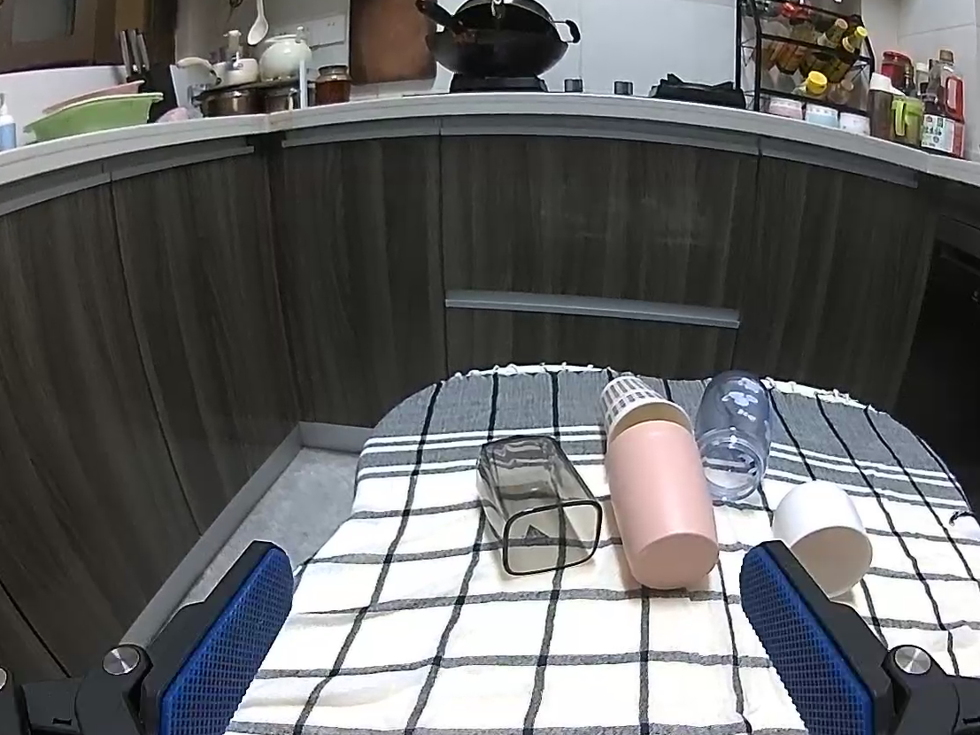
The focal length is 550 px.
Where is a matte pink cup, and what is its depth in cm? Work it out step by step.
Position in the image: (662, 503)
Endpoints: (615, 516), (708, 493)
Size in the image = √((708 - 615)² + (516 - 493)²) = 96 px
Actual size ≈ 6.4 cm
Distance = focal length · actual size / size in the image = 550 · 6.4 / 96 = 36.7 cm
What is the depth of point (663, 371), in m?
1.08
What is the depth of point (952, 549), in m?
0.34
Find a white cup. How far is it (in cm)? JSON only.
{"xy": [814, 519], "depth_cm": 30.7}
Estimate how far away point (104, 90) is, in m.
0.74
